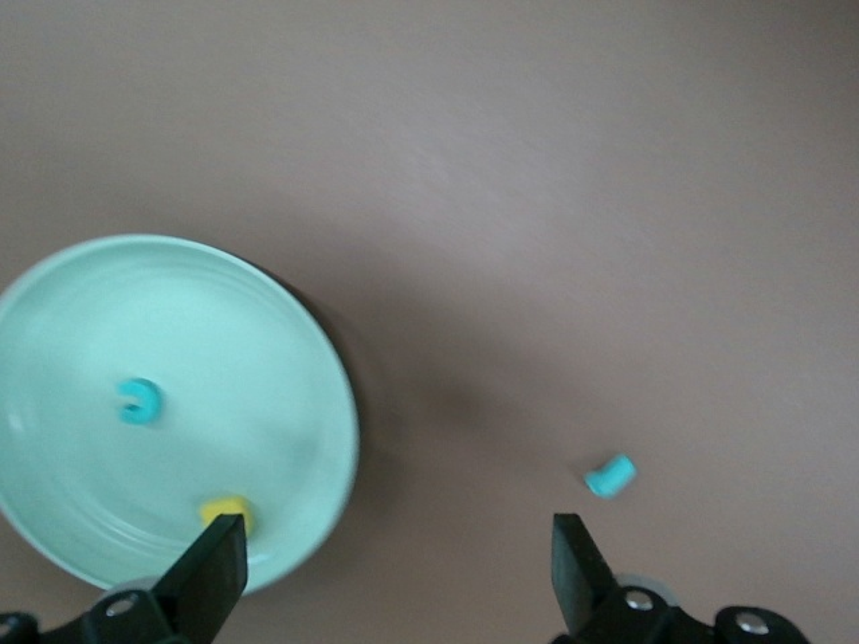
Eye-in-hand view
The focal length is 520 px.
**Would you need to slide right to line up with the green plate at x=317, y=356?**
no

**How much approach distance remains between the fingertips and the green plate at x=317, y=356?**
4.1 inches

